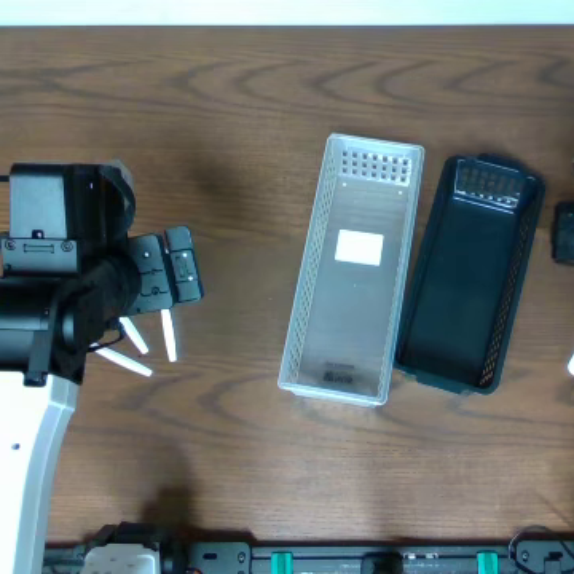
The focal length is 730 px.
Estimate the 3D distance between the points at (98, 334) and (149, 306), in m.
0.129
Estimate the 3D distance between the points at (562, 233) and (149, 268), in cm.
44.1
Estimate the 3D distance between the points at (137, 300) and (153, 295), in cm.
1.4
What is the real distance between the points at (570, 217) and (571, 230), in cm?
1.4
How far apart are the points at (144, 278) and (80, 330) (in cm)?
15.9
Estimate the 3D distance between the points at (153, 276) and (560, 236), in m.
0.435
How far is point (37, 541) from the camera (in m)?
0.431
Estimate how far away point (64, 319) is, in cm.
44.1
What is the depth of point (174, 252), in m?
0.629
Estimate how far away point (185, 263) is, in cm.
62.6
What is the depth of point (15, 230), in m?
0.480
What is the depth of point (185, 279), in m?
0.629
